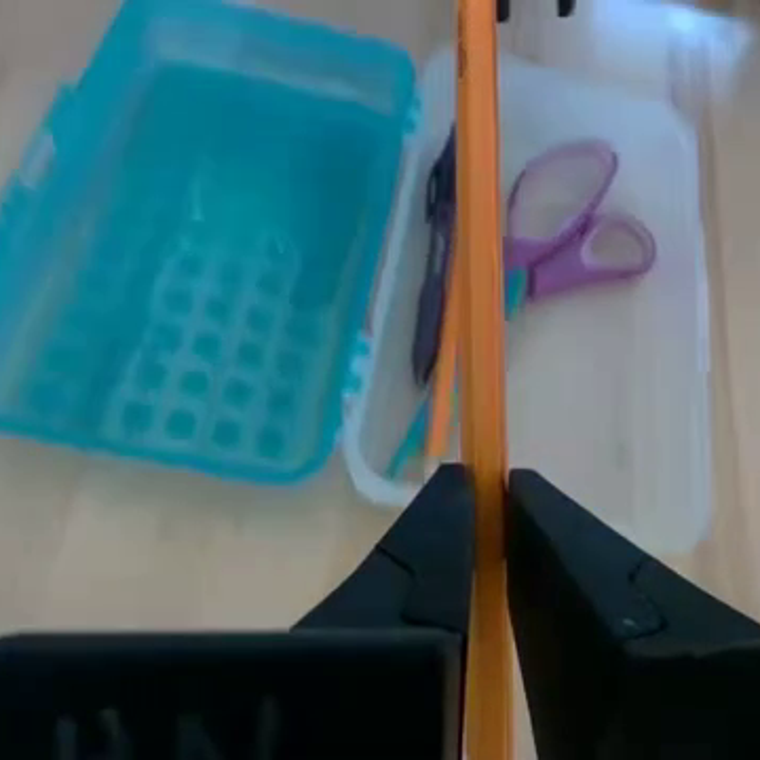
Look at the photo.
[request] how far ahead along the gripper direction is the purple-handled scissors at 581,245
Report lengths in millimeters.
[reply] 236 millimeters
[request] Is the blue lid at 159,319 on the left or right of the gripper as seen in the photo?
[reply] Left
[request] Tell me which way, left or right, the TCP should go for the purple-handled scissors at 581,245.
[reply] Right
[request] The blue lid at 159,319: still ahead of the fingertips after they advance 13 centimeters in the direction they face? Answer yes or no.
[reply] Yes
